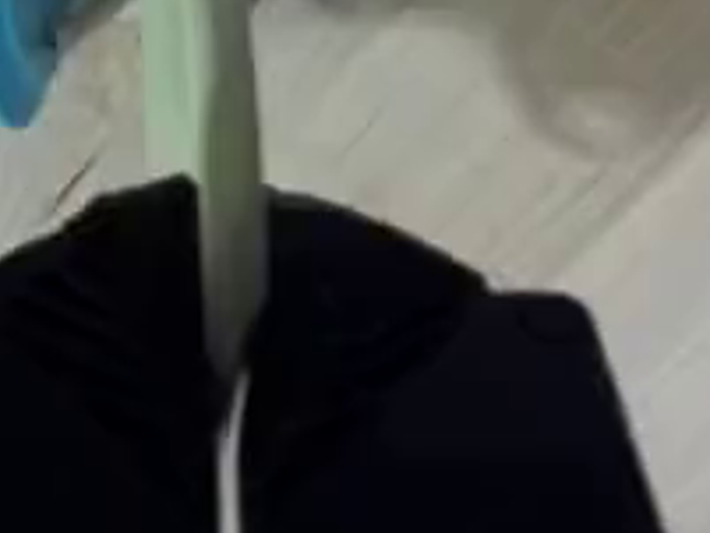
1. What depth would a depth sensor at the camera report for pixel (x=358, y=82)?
394 mm
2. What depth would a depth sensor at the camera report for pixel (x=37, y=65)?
313 mm
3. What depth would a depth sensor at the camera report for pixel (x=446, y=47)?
386 mm
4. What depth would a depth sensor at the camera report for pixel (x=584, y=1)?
376 mm
